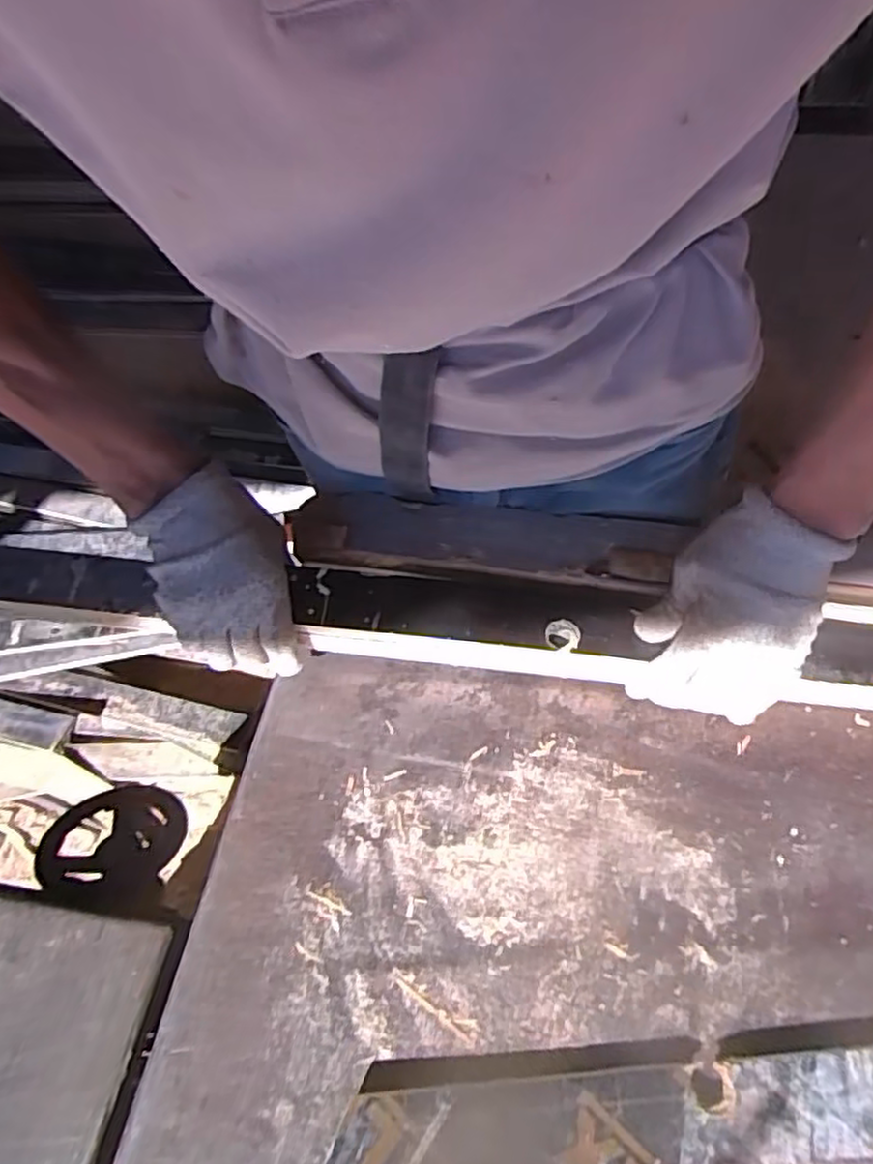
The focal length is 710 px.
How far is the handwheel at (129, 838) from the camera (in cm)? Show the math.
Opposite edges: (37, 844), (183, 844)
Actual span ≈ 12.4 cm
Span in the image = 183 - 37 = 146 px
Distance = focal length · actual span / span in the image = 710 · 12.4 / 146 = 60.3 cm
